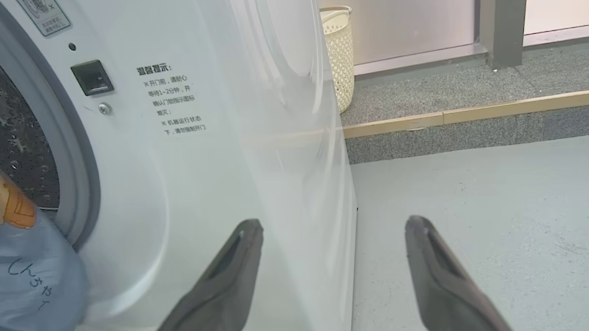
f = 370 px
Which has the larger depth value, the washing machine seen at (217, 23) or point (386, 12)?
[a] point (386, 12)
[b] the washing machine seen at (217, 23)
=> a
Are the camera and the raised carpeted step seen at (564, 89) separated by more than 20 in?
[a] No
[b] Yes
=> b
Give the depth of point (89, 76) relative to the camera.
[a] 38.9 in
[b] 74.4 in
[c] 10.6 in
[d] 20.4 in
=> c
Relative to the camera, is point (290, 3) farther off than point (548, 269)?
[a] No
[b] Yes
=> a
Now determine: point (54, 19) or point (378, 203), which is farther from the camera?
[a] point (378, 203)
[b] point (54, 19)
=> a
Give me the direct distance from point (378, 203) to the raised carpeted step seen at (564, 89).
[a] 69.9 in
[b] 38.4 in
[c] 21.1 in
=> c
